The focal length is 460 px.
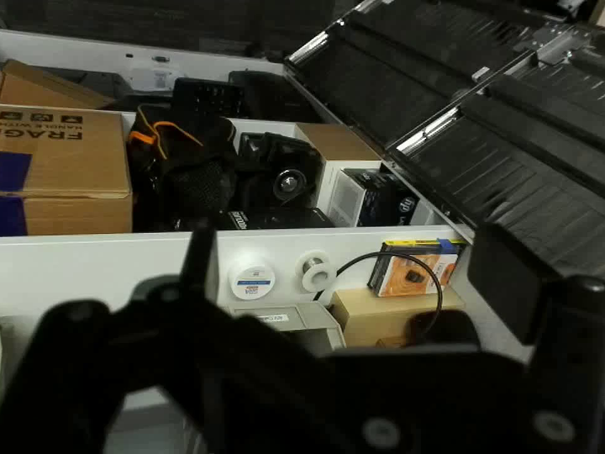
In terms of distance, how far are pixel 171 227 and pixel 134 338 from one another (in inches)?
23.77

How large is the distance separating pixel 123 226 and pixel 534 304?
0.572m

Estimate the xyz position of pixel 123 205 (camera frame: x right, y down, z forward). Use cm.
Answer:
(-23.6, -2.9, 59.6)

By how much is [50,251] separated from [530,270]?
0.552 metres

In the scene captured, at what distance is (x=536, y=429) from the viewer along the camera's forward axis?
0.230 feet

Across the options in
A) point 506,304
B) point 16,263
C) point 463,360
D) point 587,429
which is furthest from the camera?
point 16,263

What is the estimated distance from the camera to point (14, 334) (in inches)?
21.17

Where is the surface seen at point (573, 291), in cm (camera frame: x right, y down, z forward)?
(6.3, 1.5, 11.1)

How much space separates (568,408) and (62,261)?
1.908ft

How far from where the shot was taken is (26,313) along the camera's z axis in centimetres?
56.1

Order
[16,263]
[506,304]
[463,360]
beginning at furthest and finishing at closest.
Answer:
1. [16,263]
2. [506,304]
3. [463,360]

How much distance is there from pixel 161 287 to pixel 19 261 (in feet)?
1.707

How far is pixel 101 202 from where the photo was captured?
585 millimetres

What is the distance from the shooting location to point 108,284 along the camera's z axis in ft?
1.903

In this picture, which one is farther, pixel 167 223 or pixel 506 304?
pixel 167 223

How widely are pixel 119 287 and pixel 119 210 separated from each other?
100mm

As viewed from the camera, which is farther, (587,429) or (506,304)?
(506,304)

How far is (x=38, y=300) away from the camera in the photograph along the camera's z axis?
561mm

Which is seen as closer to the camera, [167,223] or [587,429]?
[587,429]

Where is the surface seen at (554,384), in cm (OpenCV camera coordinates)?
(4.2, 2.7, 8.0)

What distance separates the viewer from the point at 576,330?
93 mm

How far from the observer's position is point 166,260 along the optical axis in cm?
59.2

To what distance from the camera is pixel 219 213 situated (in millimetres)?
685
